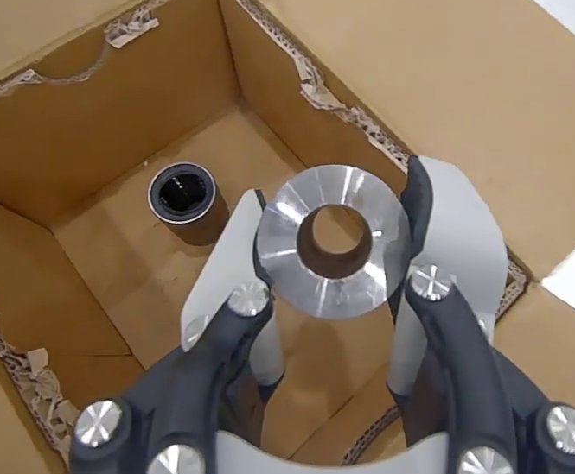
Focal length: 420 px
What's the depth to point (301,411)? Approx. 0.344 meters.
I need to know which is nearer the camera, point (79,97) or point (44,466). Point (44,466).
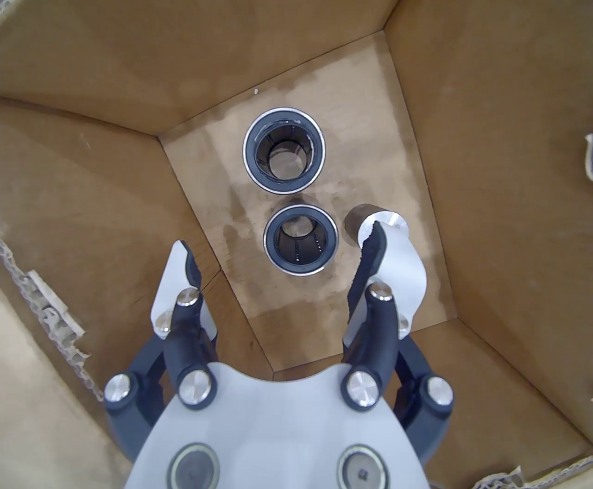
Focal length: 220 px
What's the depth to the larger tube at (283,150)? Approx. 0.195 meters.
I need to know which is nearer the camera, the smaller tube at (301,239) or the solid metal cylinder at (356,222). The solid metal cylinder.
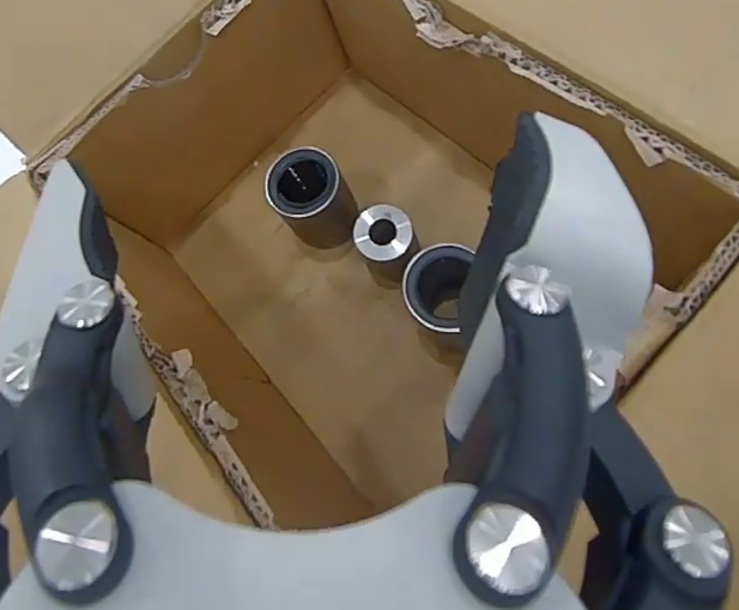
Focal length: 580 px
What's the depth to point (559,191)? Approx. 0.095 meters.
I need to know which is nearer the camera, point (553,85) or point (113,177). Point (553,85).
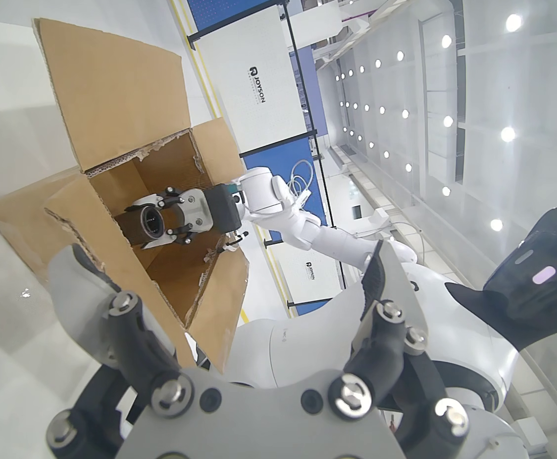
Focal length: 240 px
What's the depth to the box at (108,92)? Approx. 0.222 meters.
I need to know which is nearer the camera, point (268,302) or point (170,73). Point (170,73).
